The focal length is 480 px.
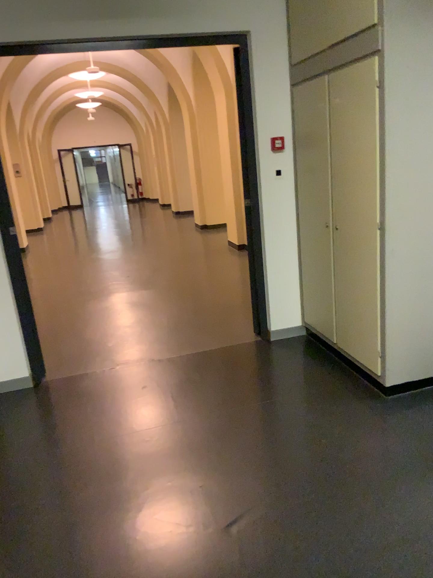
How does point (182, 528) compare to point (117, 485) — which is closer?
point (182, 528)

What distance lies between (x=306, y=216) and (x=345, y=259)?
57cm

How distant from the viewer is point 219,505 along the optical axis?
2.05m

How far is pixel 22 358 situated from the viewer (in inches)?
132

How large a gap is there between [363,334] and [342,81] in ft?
4.75

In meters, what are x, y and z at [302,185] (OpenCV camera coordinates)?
(0.60, -0.68, 3.32)

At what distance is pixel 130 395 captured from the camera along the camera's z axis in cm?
311

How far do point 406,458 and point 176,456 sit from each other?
111 cm

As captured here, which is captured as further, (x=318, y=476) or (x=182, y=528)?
(x=318, y=476)

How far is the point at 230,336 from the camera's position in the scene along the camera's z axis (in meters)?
3.96

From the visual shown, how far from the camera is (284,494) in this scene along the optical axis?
2.07 metres

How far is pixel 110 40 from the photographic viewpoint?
2996 mm

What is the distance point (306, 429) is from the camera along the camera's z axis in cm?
254

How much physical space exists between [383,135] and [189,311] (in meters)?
2.71

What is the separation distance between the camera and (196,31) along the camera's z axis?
123 inches

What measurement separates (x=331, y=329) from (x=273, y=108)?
1.58m

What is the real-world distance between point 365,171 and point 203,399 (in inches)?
64.5

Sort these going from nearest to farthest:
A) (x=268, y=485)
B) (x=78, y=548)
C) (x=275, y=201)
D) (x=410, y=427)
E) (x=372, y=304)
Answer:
(x=78, y=548)
(x=268, y=485)
(x=410, y=427)
(x=372, y=304)
(x=275, y=201)

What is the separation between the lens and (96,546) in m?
1.88

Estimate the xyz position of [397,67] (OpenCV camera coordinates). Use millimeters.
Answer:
(886, -1049, 2334)

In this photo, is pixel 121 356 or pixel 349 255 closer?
pixel 349 255

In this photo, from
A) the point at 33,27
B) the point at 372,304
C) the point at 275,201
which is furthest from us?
the point at 275,201

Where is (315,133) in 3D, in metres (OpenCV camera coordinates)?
(0.64, -0.95, 3.05)
